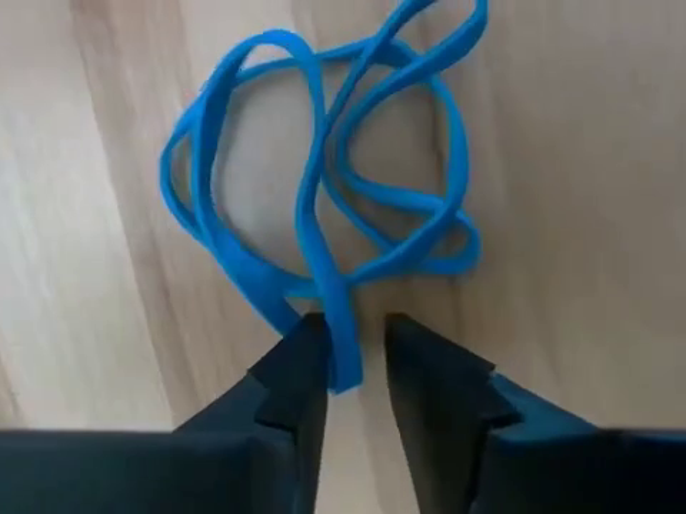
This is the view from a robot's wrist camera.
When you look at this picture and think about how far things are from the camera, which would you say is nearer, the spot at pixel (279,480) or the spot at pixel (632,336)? spot at pixel (279,480)
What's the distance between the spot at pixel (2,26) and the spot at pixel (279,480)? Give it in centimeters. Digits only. 10.5
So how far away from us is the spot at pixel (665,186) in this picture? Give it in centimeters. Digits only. 10.2
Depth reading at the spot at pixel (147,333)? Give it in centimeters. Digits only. 10.3
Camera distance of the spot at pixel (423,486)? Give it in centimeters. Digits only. 8.2
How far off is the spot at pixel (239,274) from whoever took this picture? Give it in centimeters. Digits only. 9.9
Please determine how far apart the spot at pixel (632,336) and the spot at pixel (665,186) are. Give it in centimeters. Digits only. 3.3
